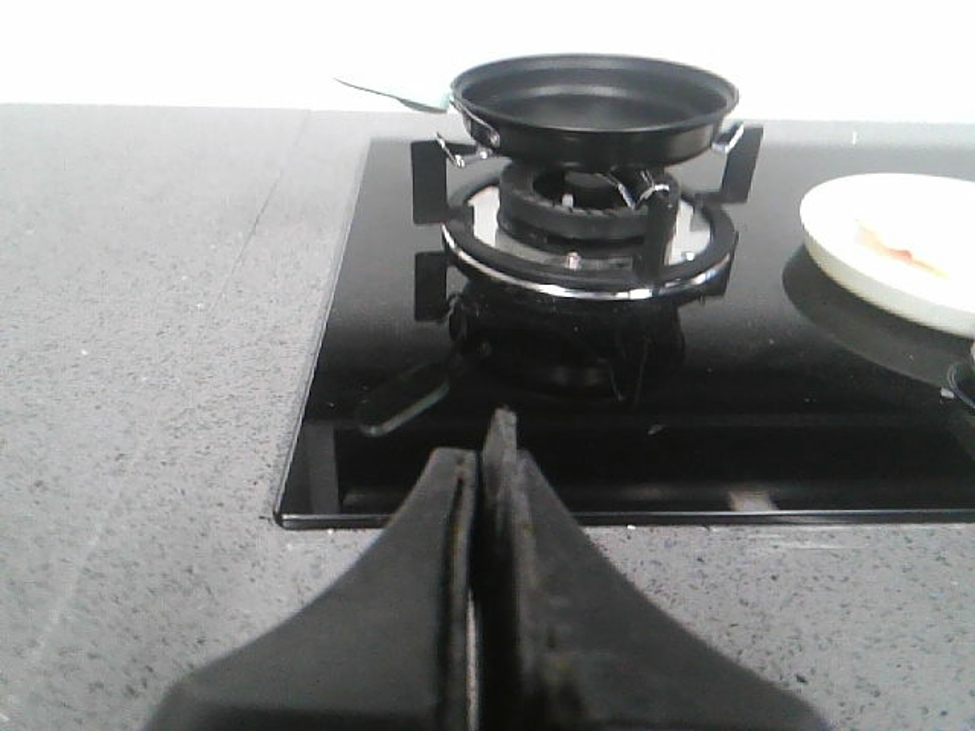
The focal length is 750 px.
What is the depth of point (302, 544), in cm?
25.6
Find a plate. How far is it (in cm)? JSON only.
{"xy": [888, 235], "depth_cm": 45.6}
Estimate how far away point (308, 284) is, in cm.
41.0
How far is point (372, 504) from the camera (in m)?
0.27
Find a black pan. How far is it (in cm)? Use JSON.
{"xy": [587, 113], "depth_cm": 47.4}
